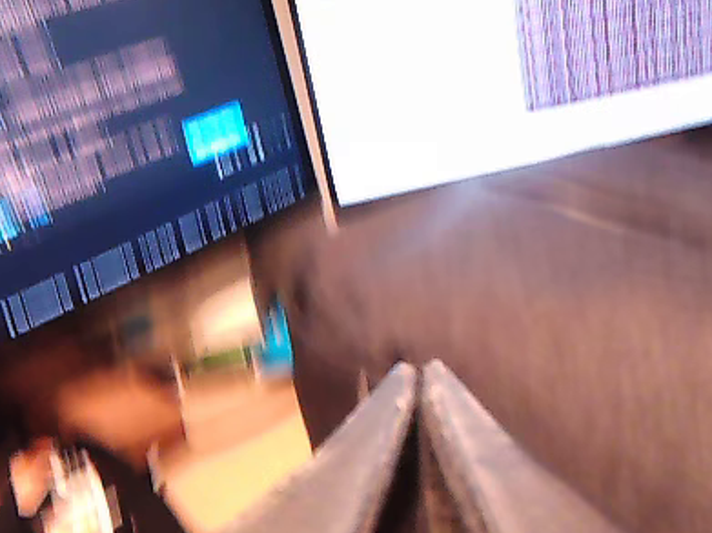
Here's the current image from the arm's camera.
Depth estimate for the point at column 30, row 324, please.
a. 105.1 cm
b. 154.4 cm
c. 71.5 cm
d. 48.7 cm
d.
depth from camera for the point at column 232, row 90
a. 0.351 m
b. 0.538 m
b.
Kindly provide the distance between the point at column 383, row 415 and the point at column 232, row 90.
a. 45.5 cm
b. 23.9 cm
a.
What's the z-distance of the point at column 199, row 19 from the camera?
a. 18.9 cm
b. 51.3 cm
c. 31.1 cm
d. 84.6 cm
b.
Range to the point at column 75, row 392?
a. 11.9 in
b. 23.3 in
b.
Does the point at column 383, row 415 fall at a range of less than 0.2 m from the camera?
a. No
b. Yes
b.
